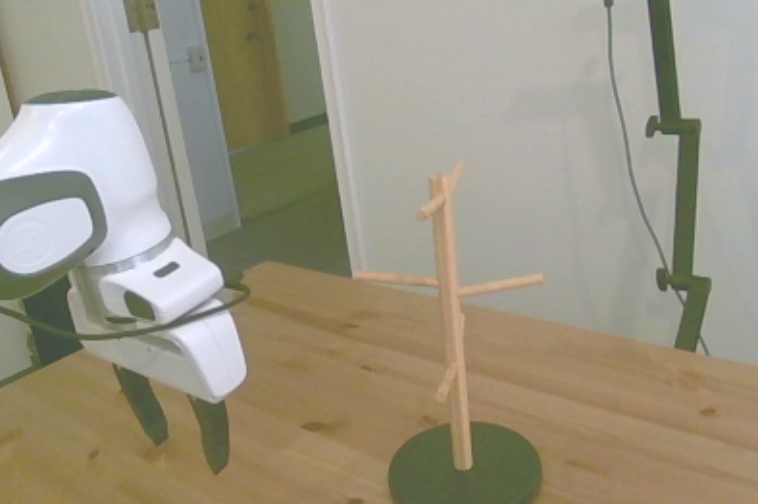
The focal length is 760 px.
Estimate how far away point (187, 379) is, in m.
0.618
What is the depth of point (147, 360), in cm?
64.9
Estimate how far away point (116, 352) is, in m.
0.679
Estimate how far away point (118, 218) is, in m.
0.588
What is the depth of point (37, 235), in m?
0.524
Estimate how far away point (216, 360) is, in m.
0.597
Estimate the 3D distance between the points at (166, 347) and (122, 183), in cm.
14.1
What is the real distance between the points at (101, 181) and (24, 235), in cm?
7.4
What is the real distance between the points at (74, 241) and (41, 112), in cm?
9.9
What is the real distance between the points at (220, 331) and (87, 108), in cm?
19.9
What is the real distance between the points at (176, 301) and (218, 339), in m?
0.048
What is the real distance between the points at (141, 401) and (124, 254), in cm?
18.7
